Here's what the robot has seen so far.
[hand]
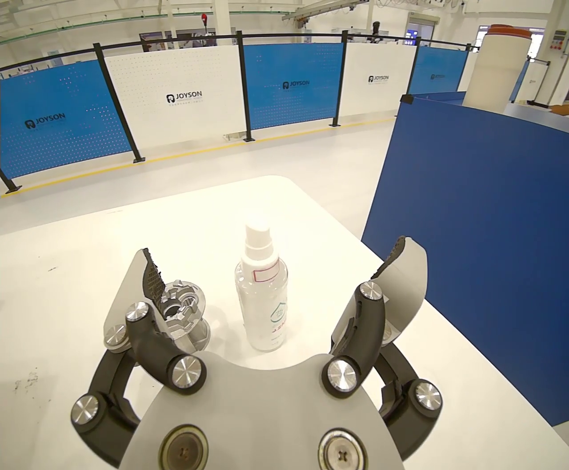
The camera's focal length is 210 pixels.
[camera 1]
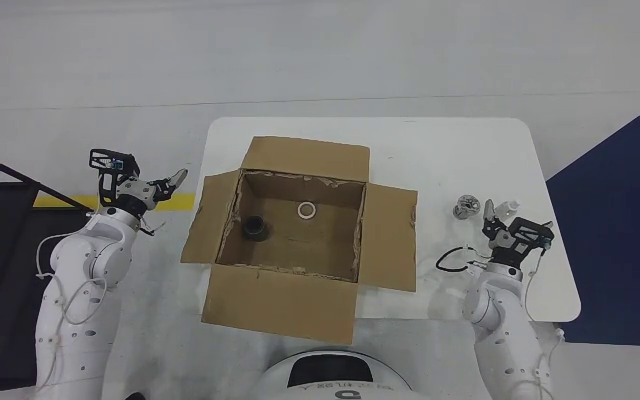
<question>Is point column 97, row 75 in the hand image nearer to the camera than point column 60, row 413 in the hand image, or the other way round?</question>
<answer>Point column 60, row 413 in the hand image</answer>
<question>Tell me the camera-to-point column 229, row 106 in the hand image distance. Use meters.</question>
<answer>2.517 meters</answer>
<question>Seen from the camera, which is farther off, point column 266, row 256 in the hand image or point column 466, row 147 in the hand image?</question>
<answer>Point column 466, row 147 in the hand image</answer>
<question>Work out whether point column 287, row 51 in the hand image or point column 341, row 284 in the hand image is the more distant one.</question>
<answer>Point column 287, row 51 in the hand image</answer>
